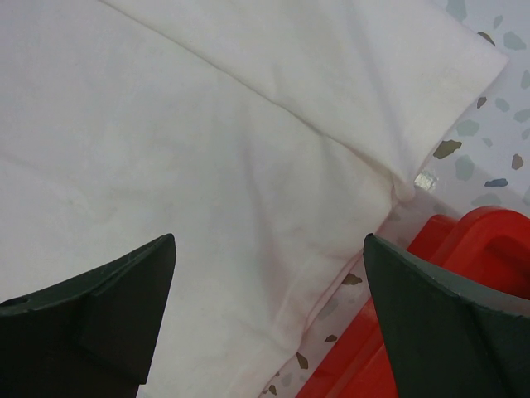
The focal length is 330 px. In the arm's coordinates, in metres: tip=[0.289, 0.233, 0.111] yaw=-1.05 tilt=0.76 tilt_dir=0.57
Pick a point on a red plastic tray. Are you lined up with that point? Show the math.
Red plastic tray: pixel (464, 249)
Where the gripper would land if lowered straight down: (276, 212)
Offset right in the image ≈ 0.100 m
Offset up in the image ≈ -0.008 m
Image right, in the arm's axes = (cos(yaw), sin(yaw)) = (cos(-1.05), sin(-1.05)) = (0.498, -0.867)
Image up, in the arm's axes = (-sin(yaw), cos(yaw)) = (0.867, 0.498)
Move = offset right × image right + offset up × image up = 0.100 × (0.498, -0.867) + (-0.008) × (0.867, 0.498) = (0.043, -0.091) m
Target = tip + move = (0.289, 0.233) + (0.043, -0.091) = (0.332, 0.142) m
Distance to move = √(0.043² + (-0.091)²) = 0.101 m
Lined up (within 0.02 m)? 0.101 ≥ 0.02, so no
